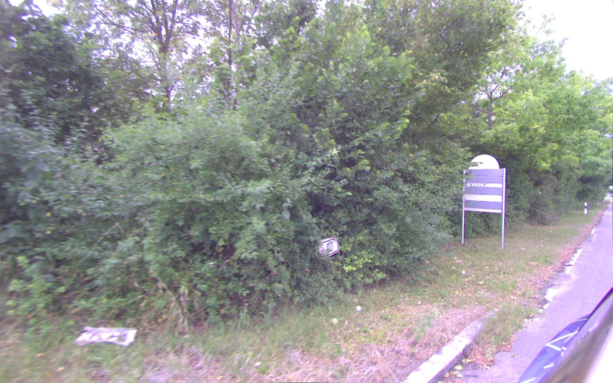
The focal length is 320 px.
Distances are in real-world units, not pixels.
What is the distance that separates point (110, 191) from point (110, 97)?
287 centimetres

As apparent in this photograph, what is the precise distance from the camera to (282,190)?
3.39 metres

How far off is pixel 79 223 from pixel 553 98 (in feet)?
41.3

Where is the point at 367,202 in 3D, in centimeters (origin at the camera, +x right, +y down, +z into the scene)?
(98, 22, 475)

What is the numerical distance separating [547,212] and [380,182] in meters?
15.8

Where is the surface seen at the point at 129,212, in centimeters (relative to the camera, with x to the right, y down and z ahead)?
(-191, 26, 350)

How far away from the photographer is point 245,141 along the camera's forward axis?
3.28 meters

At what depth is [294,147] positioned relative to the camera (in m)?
3.92

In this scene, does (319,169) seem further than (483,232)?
No

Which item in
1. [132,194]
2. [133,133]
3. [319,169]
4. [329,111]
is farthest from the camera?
[319,169]

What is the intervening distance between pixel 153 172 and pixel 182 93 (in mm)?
787

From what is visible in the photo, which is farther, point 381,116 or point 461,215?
point 461,215

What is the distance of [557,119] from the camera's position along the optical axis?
11507mm

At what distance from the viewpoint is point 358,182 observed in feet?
14.2

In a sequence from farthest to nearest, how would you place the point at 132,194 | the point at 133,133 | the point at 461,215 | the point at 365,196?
the point at 461,215 > the point at 365,196 > the point at 132,194 > the point at 133,133

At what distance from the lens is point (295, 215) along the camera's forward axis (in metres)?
3.84

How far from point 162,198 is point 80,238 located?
1.01m

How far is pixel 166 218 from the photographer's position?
290 cm

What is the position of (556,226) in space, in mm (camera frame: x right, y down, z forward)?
(11954, 1728, 14884)

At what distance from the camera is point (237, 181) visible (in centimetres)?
334

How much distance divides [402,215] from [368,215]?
551 millimetres

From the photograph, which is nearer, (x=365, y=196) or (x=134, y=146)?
(x=134, y=146)

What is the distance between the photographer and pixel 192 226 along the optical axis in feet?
11.5
